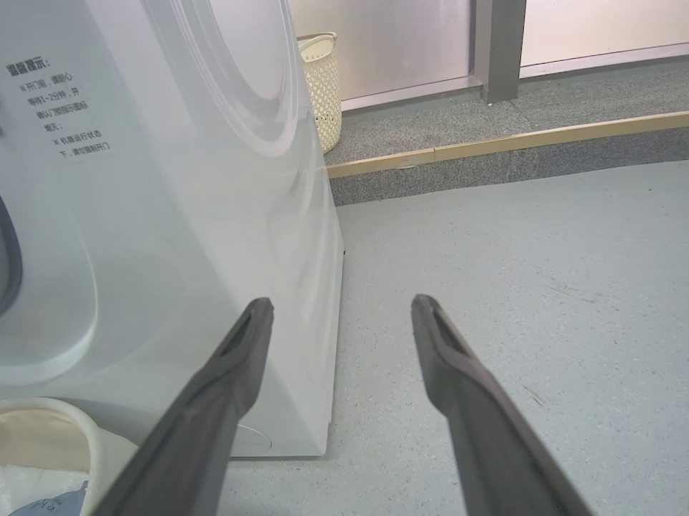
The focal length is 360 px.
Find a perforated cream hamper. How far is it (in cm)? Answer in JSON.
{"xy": [320, 86], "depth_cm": 82.1}
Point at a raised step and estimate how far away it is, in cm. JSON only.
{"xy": [530, 136], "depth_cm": 83.1}
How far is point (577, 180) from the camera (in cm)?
85.1
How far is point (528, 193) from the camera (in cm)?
84.6
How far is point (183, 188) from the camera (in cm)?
20.4
